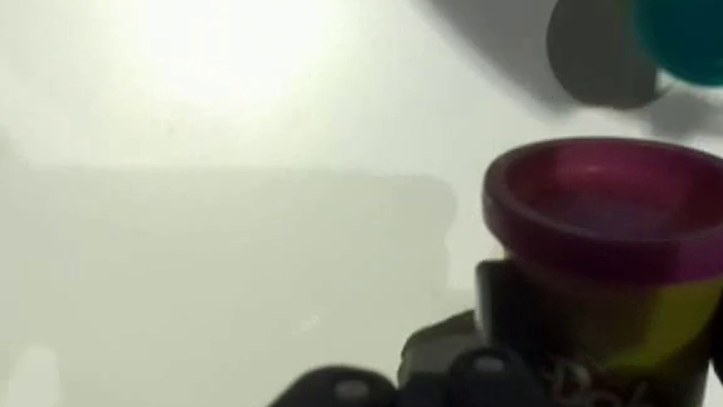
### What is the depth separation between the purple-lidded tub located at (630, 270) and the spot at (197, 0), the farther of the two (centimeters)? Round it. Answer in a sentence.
The range offset of the spot at (197, 0) beyond the purple-lidded tub located at (630, 270) is 16 cm.

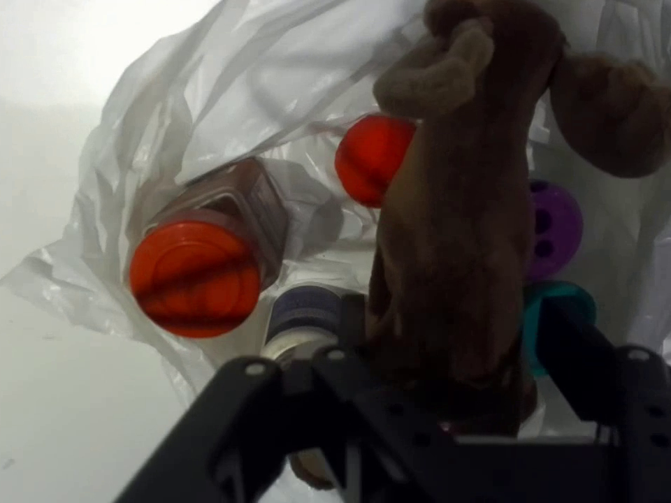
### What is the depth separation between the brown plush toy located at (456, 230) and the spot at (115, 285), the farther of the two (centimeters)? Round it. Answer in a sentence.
The range offset of the spot at (115, 285) beyond the brown plush toy located at (456, 230) is 6 cm.

